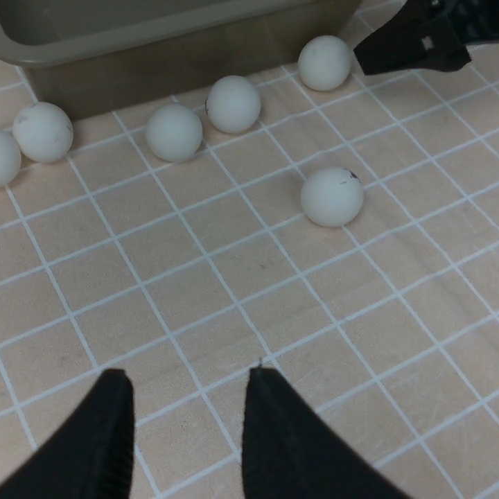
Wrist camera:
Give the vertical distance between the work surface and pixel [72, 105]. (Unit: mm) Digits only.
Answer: 21
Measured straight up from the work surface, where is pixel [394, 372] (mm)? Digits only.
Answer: 0
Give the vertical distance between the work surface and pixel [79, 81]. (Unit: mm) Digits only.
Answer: 50
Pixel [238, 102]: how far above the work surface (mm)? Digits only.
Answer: 33
